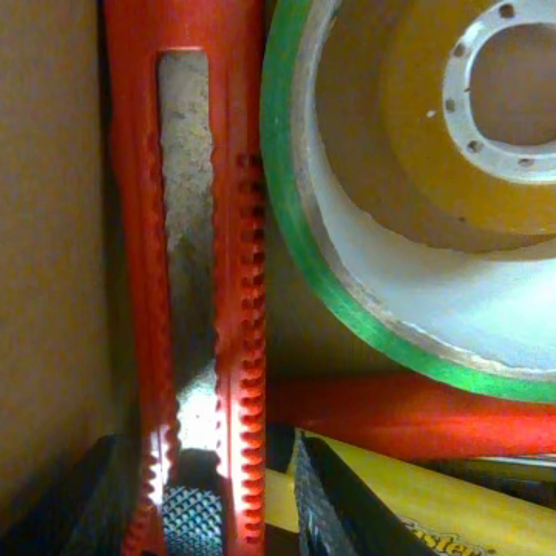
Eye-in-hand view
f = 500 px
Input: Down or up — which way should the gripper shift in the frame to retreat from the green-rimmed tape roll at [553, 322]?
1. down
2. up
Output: 1
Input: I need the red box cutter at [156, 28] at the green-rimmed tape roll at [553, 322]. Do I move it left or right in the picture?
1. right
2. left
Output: 1
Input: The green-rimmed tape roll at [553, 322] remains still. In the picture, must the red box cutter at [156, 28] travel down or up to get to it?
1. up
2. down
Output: 2
